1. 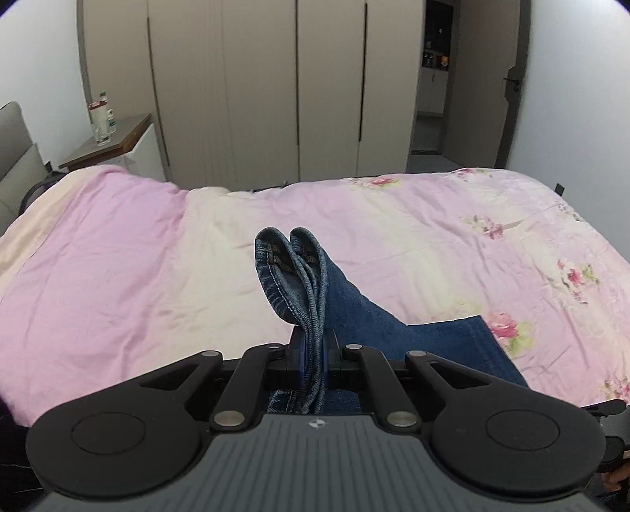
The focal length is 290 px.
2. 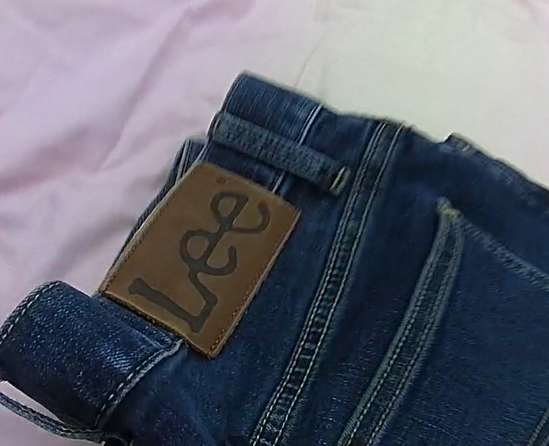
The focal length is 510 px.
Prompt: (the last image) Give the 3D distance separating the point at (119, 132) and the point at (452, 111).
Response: They're about 23 cm apart.

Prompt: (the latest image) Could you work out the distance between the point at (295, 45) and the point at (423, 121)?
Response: Approximately 11 cm.

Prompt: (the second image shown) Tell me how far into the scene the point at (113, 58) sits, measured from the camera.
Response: I'd say 32 cm.

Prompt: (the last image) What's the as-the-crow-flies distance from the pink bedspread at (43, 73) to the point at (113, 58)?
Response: ~5 cm

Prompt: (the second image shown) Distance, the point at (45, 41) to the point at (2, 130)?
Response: 7 cm or so.

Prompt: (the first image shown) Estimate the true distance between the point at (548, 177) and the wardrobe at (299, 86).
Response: About 217 cm apart.

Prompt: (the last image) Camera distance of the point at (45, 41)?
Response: The camera is 30 cm from the point at (45, 41).

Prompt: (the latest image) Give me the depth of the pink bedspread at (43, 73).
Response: Roughly 30 cm.

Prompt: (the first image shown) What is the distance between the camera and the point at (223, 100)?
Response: It's 156 cm away.

